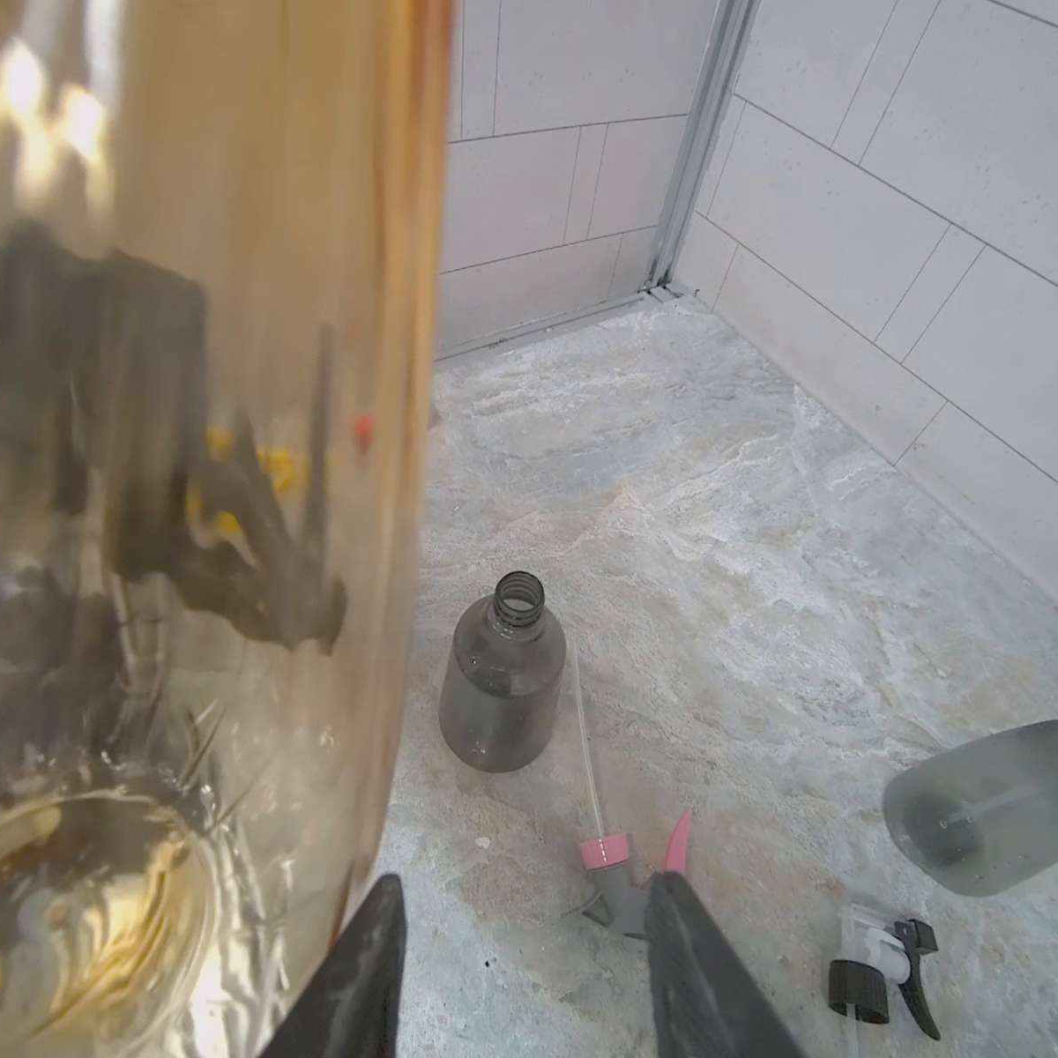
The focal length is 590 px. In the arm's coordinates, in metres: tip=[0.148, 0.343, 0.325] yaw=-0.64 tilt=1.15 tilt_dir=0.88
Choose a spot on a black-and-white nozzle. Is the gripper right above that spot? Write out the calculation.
Black-and-white nozzle: at (883, 972)
Where the gripper would land: (472, 1028)
Error right in the picture ≈ 0.260 m
Error up in the picture ≈ 0.030 m
Picture right, in the arm's axes = (cos(yaw), sin(yaw)) = (cos(-0.64), sin(-0.64)) = (0.802, -0.597)
Picture up, in the arm's axes = (-sin(yaw), cos(yaw)) = (0.597, 0.802)
Move = error right · picture right + error up · picture up = 0.260 · (0.802, -0.597) + 0.030 · (0.597, 0.802) = (0.226, -0.131) m
Goal = tip + move = (0.148, 0.343) + (0.226, -0.131) = (0.374, 0.212) m
Distance to move = √(0.226² + (-0.131)²) = 0.261 m
Lined up (within 0.02 m)? 0.261 ≥ 0.02, so no
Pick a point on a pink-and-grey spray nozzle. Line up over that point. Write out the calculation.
Pink-and-grey spray nozzle: at (607, 870)
Where the gripper would land: (472, 1028)
Error right in the picture ≈ 0.080 m
Error up in the picture ≈ 0.075 m
Picture right, in the arm's axes = (cos(yaw), sin(yaw)) = (cos(-0.64), sin(-0.64)) = (0.802, -0.597)
Picture up, in the arm's axes = (-sin(yaw), cos(yaw)) = (0.597, 0.802)
Move = error right · picture right + error up · picture up = 0.080 · (0.802, -0.597) + 0.075 · (0.597, 0.802) = (0.109, 0.012) m
Goal = tip + move = (0.148, 0.343) + (0.109, 0.012) = (0.257, 0.355) m
Distance to move = √(0.109² + 0.012²) = 0.110 m
Lined up to begin with (within 0.02 m)? 0.110 ≥ 0.02, so no
